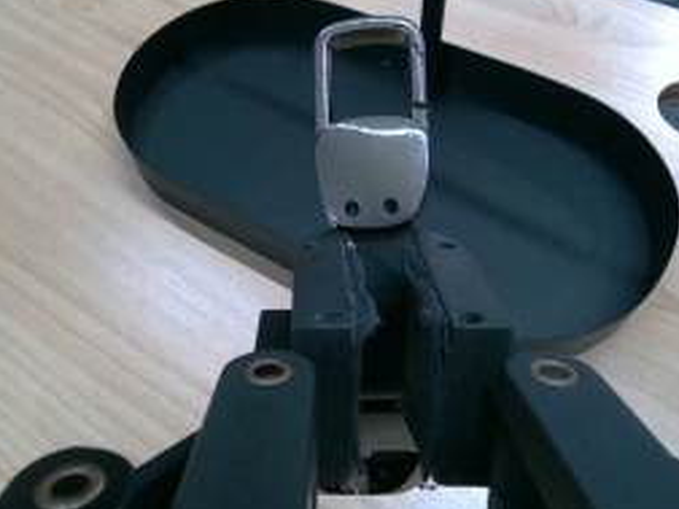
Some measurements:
1. Would you say the spot at pixel 348,351 is behind the spot at pixel 122,149, depth-wise, from the camera's view?
no
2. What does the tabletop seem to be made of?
Light-coloured wood or wood-look laminate
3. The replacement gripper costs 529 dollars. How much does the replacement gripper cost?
The replacement gripper costs 529 dollars.
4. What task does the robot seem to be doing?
It seems to be holding a metal clip over a dark tray, either picking it up or placing it.
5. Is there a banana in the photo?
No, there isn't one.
6. depth from camera for the black oval tray at pixel 618,157
(in inches) No need to be exact. Write numbers in words.
twelve inches
7. What's the distance to the spot at pixel 187,297 from the camera position in inches? No need to be exact. Write numbers in words.
eleven inches
